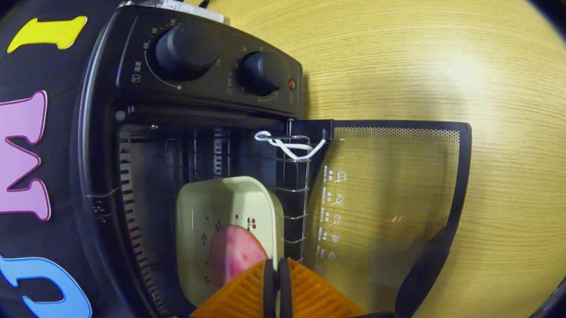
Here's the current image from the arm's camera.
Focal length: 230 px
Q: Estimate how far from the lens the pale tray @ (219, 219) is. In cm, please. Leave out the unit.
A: 19.7
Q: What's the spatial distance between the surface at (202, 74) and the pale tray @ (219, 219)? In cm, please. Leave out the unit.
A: 14.5
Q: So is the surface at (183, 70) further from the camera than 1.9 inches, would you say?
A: Yep
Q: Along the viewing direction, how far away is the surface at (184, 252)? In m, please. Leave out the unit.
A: 0.205
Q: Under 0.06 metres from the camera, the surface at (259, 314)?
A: Nope
